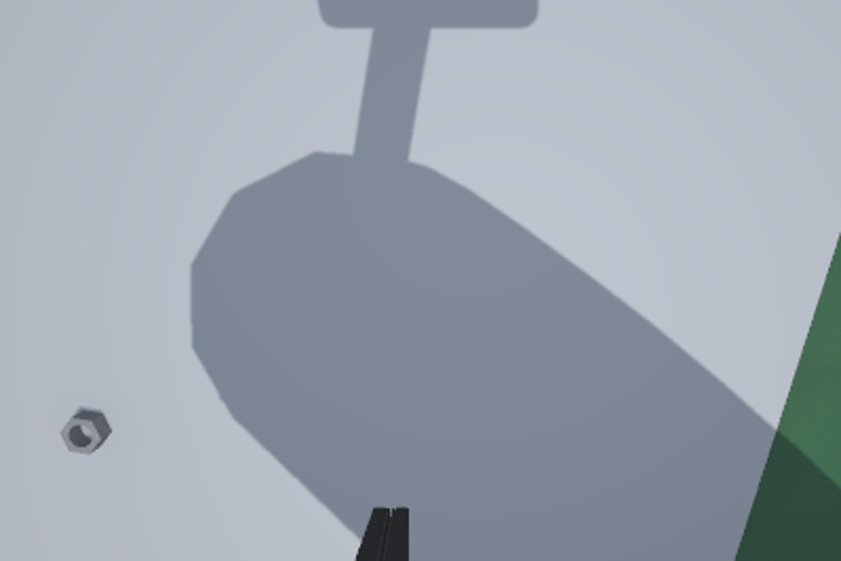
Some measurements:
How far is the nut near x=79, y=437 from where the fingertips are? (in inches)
5.0 inches.
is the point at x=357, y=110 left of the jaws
Yes.
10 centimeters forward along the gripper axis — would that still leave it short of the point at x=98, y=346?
No.
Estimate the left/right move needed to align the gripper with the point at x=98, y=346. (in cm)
Left 11.0 centimeters.
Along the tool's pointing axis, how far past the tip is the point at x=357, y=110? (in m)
0.050 meters.
